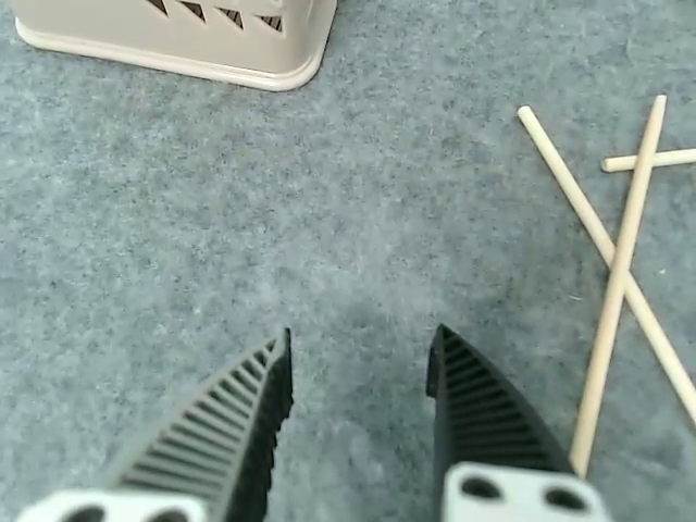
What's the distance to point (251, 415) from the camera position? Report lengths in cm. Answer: 9.5 centimeters.
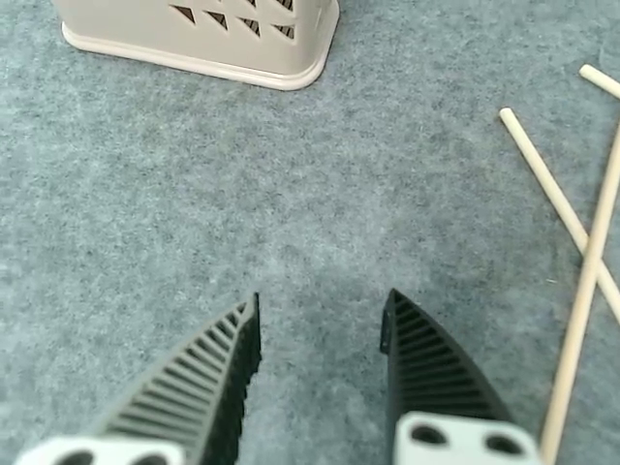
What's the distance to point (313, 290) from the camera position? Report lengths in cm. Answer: 18.9 centimeters.
